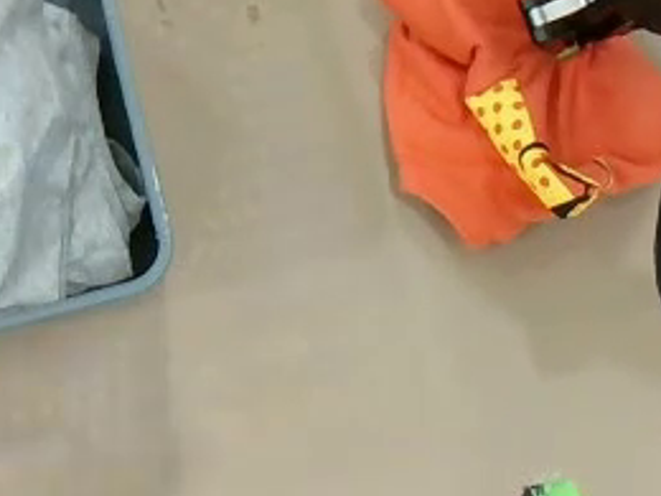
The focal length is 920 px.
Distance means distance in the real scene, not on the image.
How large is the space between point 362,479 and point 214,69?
0.873 ft

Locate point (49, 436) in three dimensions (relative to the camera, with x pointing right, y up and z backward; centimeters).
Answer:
(-16.7, -11.3, -52.4)

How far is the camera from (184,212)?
54.6 cm

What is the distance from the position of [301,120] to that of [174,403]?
188 millimetres

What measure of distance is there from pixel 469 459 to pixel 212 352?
17.0 cm

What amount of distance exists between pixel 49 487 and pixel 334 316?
0.658ft

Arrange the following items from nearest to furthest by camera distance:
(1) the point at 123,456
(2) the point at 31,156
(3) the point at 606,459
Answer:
(2) the point at 31,156 < (1) the point at 123,456 < (3) the point at 606,459

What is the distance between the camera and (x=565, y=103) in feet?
1.728

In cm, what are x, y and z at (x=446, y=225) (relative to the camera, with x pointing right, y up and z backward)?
(7.2, 1.4, -56.4)

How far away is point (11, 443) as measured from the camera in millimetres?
520

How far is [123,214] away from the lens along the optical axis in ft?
1.635

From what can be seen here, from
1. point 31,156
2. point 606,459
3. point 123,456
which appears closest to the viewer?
point 31,156

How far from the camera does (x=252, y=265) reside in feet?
1.798

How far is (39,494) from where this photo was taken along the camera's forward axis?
0.519 meters

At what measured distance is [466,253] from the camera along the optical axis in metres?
0.564

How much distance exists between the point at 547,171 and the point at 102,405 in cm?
29.4

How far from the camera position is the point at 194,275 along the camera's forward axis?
0.543 metres

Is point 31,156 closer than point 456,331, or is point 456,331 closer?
point 31,156

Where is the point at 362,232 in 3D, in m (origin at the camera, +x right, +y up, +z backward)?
(0.019, 0.009, -0.558)

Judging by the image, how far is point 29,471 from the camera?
1.706 feet

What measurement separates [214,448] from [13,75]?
0.246 metres

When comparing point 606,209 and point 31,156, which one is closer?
point 31,156
